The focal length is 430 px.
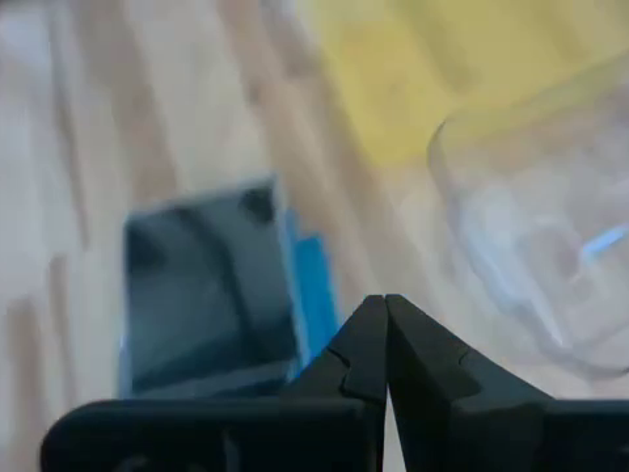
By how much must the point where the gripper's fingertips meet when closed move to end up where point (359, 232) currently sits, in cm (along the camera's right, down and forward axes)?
(2.0, -2.2, 24.7)

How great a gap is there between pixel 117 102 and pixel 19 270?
0.188 m

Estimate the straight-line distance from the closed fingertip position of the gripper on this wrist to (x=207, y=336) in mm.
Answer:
211

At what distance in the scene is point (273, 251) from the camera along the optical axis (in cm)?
30.5

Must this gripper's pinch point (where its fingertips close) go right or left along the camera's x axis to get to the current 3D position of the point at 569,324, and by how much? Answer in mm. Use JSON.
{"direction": "right", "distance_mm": 170}

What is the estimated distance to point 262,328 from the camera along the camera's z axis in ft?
0.940

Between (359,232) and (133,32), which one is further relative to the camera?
(133,32)

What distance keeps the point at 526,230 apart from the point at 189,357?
0.271 metres

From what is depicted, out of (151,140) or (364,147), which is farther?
(151,140)

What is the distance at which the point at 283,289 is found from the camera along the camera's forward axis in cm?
29.4

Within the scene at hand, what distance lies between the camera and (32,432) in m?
0.345

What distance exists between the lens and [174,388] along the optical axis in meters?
0.284

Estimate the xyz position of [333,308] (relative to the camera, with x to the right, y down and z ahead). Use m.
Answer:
(0.015, 0.054, 0.316)

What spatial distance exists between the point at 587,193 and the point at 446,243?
0.123 m

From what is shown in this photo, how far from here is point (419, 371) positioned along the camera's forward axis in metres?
0.069

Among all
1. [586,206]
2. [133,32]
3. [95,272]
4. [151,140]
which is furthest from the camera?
[133,32]

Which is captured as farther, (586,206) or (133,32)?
(133,32)

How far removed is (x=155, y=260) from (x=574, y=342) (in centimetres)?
31.3

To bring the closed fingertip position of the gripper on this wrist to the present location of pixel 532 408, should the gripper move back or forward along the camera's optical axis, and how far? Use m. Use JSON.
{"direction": "back", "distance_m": 0.071}

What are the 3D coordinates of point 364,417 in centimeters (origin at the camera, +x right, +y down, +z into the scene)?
(0.4, 1.5, 3.4)

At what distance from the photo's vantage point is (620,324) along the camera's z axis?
0.960 ft

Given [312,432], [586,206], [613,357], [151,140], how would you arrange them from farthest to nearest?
[151,140] → [586,206] → [613,357] → [312,432]

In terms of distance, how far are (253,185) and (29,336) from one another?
237mm

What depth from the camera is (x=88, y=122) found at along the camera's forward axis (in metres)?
0.450

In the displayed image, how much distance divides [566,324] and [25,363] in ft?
1.421

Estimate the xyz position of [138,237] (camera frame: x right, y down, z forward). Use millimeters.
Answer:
(-132, 1, 330)

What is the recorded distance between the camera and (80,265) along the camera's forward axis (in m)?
0.391
